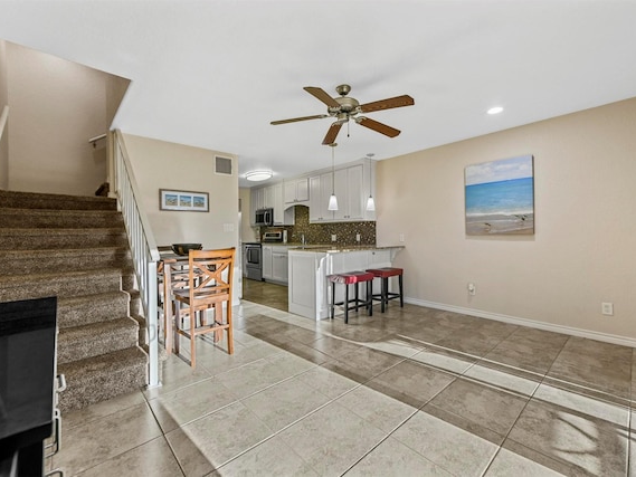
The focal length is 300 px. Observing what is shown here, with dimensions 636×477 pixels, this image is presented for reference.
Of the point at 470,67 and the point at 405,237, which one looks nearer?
the point at 470,67

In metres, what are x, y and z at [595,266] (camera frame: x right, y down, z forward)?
(2.97, 0.30, 3.12)

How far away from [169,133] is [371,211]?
124 inches

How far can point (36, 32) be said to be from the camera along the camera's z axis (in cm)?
208

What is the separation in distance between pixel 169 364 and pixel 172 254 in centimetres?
129

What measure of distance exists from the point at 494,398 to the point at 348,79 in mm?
2726

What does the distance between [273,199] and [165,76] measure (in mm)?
4769

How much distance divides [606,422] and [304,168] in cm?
524

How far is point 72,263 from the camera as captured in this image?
2.87m

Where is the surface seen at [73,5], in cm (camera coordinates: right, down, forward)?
(-144, -138, 182)

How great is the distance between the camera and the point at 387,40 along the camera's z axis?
2.06 m

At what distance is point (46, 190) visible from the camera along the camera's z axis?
15.5 feet

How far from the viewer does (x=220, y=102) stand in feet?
10.0

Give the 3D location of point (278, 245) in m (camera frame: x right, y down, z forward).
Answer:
(-0.88, 0.15, 6.91)

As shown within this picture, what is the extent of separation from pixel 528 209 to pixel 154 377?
167 inches

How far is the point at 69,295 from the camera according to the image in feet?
8.58

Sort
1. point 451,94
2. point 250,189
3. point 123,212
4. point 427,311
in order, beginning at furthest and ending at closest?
1. point 250,189
2. point 427,311
3. point 123,212
4. point 451,94

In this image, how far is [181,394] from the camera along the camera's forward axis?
88.9 inches

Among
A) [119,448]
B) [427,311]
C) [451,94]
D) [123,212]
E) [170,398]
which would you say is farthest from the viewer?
[427,311]

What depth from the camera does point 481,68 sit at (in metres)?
2.39

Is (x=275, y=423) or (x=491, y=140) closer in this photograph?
(x=275, y=423)

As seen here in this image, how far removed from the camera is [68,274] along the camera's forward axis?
263cm

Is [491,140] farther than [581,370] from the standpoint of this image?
Yes
